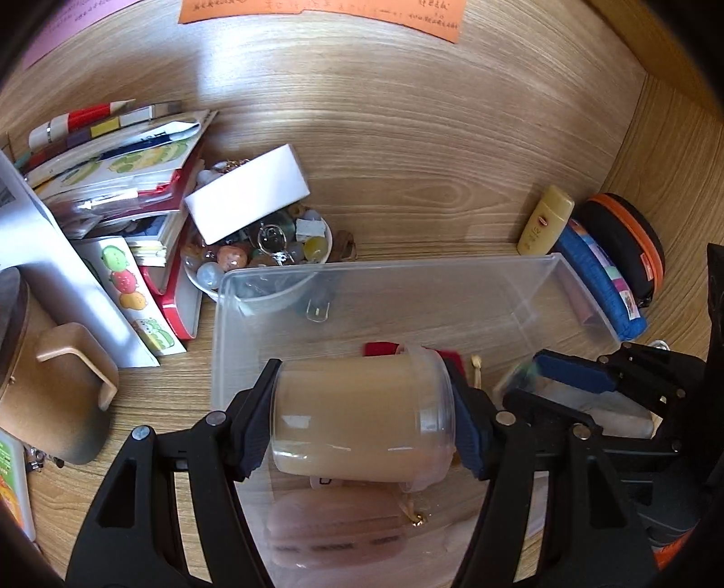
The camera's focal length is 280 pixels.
(1) Checking: how far is the spot at pixel <323, 250> from my camera right now? (in inches)
Solution: Roughly 7.3 inches.
(2) The wooden desk at <407, 158> to the white box at <247, 199>, how far? (in inches)
Solution: Roughly 5.9 inches.
(3) I'd like to know which is nearer the camera: the white box at <247, 199> or the wooden desk at <407, 158>.
Solution: The white box.
(4) Camera-wise, the spot at pixel <398, 255> or the spot at pixel <214, 149>, which is closer?
Solution: The spot at pixel <214, 149>.
